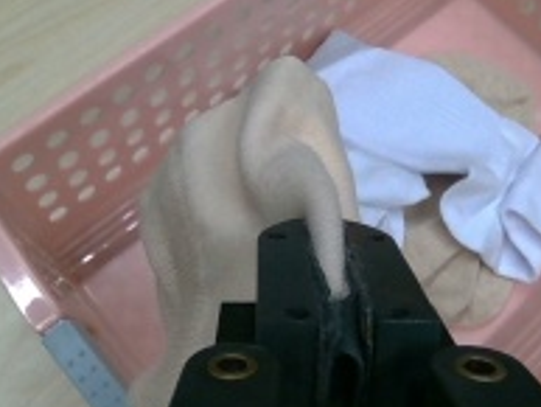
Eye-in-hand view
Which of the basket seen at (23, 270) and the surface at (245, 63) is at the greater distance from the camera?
The surface at (245, 63)
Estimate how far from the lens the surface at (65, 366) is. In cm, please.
18.5 centimeters
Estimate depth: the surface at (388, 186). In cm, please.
26.1 centimeters
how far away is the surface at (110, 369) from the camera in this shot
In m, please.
0.189 meters
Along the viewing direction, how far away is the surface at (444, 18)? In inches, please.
13.7 inches
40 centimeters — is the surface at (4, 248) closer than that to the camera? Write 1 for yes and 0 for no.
1
